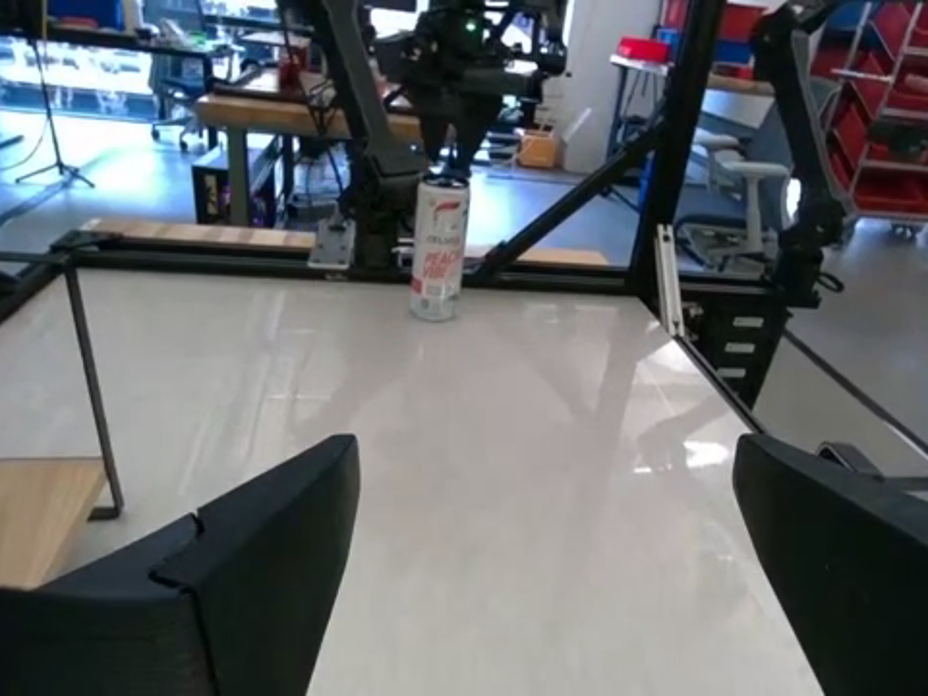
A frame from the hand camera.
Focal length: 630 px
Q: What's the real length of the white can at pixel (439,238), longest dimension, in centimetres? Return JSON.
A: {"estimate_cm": 16.9}
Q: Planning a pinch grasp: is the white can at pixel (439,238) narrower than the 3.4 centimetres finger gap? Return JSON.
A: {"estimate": false}
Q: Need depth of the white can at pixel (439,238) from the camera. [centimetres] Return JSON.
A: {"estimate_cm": 70.4}
